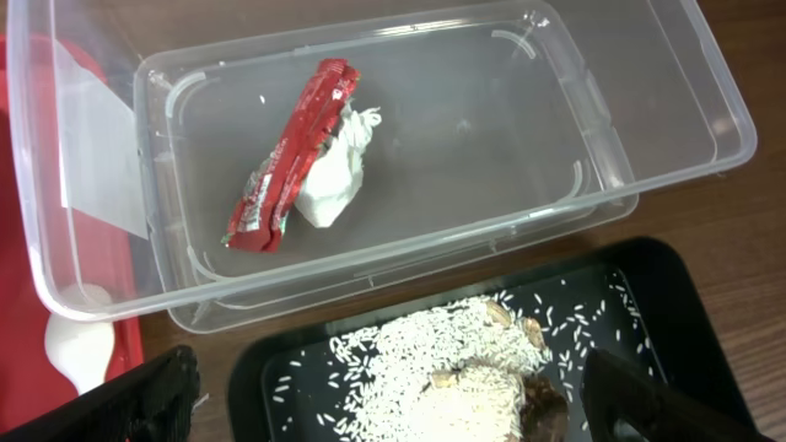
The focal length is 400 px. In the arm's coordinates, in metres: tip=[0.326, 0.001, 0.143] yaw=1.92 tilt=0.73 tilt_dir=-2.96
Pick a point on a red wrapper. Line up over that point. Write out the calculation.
Red wrapper: at (272, 190)
Spot straight below the gripper: (352, 349)
Offset right in the picture: about -0.048 m
Offset up in the picture: about 0.081 m
Picture right, in the arm's axes = (cos(yaw), sin(yaw)) = (cos(1.92), sin(1.92)) = (-0.342, 0.940)
Picture up, in the arm's axes = (-sin(yaw), cos(yaw)) = (-0.940, -0.342)
Move = offset right * picture right + offset up * picture up = -0.048 * (-0.342, 0.940) + 0.081 * (-0.940, -0.342) = (-0.060, -0.073) m
Goal = tip + move = (0.326, 0.001) + (-0.060, -0.073) = (0.266, -0.072) m
Distance to move = sqrt((-0.060)^2 + (-0.073)^2) = 0.094 m
Lined up to begin with (within 0.02 m)? 0.094 >= 0.02, so no
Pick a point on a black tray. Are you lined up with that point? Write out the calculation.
Black tray: at (634, 270)
Spot straight below the gripper: (352, 349)
Offset right in the picture: about 0.184 m
Offset up in the picture: about 0.050 m
Picture right, in the arm's axes = (cos(yaw), sin(yaw)) = (cos(1.92), sin(1.92)) = (-0.342, 0.940)
Picture up, in the arm's axes = (-sin(yaw), cos(yaw)) = (-0.940, -0.342)
Move = offset right * picture right + offset up * picture up = 0.184 * (-0.342, 0.940) + 0.050 * (-0.940, -0.342) = (-0.110, 0.156) m
Goal = tip + move = (0.326, 0.001) + (-0.110, 0.156) = (0.216, 0.157) m
Distance to move = sqrt((-0.110)^2 + 0.156^2) = 0.191 m
Lined up (within 0.02 m)? 0.191 >= 0.02, so no
